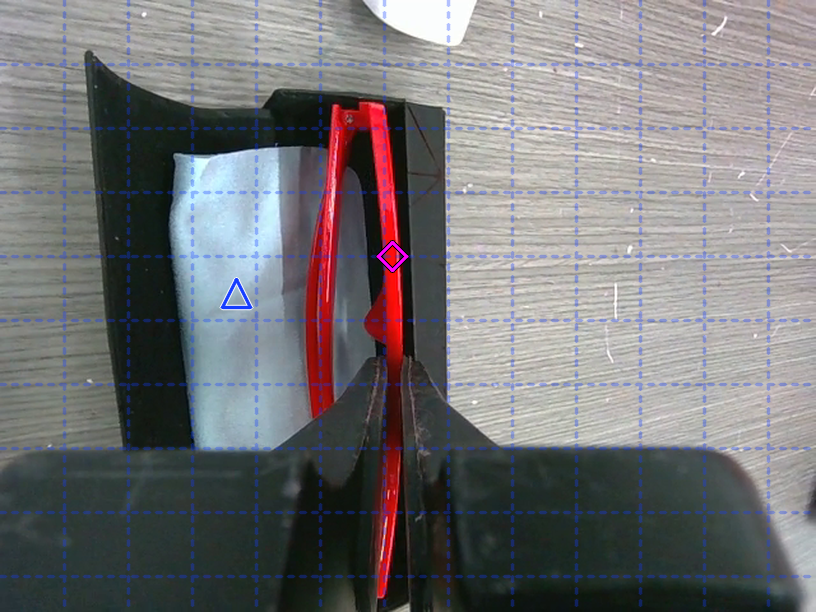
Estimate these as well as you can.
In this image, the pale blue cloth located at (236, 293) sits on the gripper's left.
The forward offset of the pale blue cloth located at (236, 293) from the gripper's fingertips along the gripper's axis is 1.0 cm.
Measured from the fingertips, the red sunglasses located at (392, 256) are 4.1 cm away.
